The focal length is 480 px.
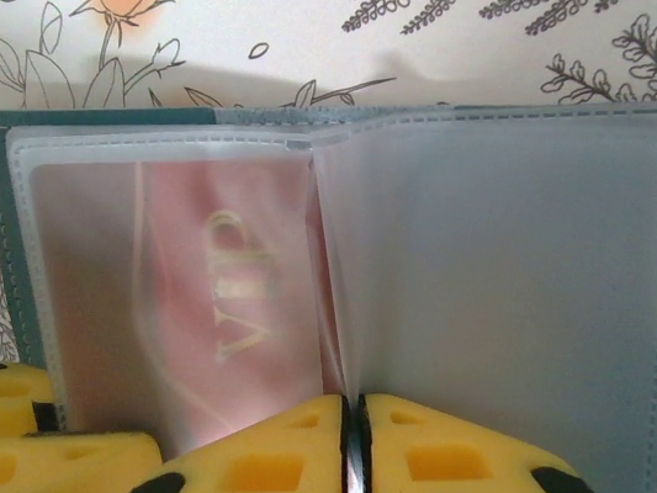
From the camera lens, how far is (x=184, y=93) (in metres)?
0.09

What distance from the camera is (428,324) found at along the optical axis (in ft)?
0.27

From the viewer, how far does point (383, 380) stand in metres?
0.09

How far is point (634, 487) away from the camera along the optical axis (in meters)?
0.08

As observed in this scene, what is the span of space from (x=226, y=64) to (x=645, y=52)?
0.07 m

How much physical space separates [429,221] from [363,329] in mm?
23

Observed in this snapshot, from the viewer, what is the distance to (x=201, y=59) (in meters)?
0.09

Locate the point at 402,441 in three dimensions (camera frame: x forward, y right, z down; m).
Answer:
(0.070, 0.011, 0.028)

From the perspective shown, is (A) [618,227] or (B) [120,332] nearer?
(A) [618,227]

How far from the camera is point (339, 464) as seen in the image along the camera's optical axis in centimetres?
6.5

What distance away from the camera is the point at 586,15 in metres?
0.07

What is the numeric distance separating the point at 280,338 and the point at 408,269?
28 millimetres

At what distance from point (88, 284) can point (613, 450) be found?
0.331 ft

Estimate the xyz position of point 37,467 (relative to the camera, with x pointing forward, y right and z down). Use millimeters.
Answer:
(76, -45, 34)

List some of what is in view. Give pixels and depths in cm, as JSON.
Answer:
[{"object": "red credit card", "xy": [200, 295], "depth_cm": 9.2}]

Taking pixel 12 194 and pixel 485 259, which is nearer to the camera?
pixel 485 259

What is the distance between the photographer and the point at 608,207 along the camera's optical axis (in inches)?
2.70
